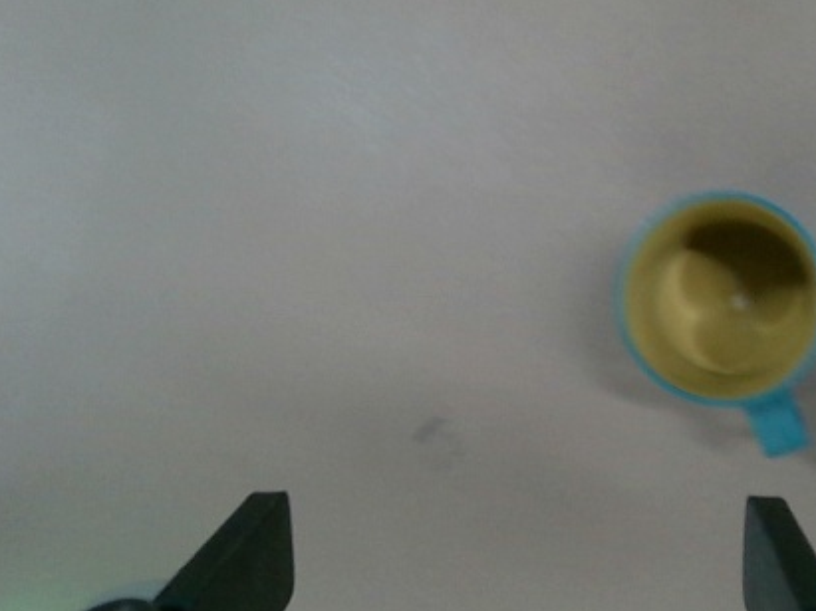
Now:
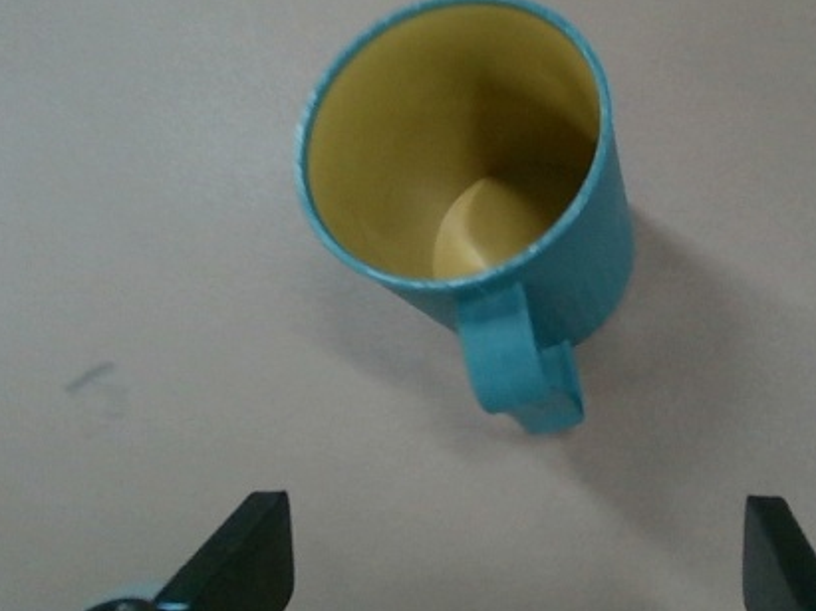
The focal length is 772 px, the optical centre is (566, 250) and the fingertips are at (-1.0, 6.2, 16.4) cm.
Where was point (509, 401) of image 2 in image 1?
[785, 454]
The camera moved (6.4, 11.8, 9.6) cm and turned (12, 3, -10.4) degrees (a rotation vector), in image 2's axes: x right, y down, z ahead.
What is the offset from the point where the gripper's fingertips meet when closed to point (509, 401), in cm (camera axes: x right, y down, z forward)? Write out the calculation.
Same point in image 1: (785, 454)
Lens distortion: small
Corrected for the turn = (785, 454) rotated by (-12, -3, 10.4) degrees = (701, 672)
Parallax in y = 672 − 401 = 271 px
Pixels from centre = 672 − 250 = 422 px
Depth = (focal length × move down − pixels from centre × move ahead) ÷ parallax = (772 × 11.8 − 422 × 9.6) ÷ 271 = (9109.6 − 4051.2) ÷ 271 = 5058.4 ÷ 271 = 18.7 cm
Right of the camera = (x − centre x) × depth ÷ focal length = (509 − 566) × 18.7 ÷ 772 = -1.4 cm
Down from the camera = (y − centre y) × depth ÷ focal length = (401 − 250) × 18.7 ÷ 772 = 3.7 cm
From the fingertips = (right, down, depth) − fingertips = (-1.4, 3.7, 18.7) − (-1.0, 6.2, 16.4) = (-0.4, -2.5, 2.3) cm
Would the fingertips close on that exact spot? no
